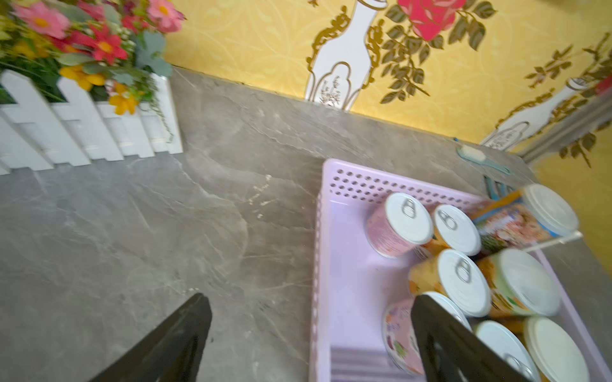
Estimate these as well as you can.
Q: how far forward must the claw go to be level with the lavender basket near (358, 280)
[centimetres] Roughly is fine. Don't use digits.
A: Fifteen centimetres
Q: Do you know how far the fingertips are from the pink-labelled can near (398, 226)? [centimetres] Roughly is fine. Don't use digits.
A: Twenty-three centimetres
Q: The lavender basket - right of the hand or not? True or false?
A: True
